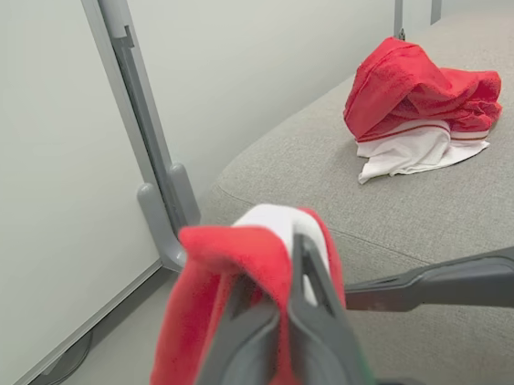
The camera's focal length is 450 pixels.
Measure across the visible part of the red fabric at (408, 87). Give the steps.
Physical size ≈ 17.0 cm
Opposite edges: (350, 90), (500, 84)
Size in the image = sqrt((500 - 350)^2 + (90 - 84)^2) = 150 px
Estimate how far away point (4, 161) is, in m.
0.590
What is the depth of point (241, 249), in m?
0.086
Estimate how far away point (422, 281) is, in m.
0.171
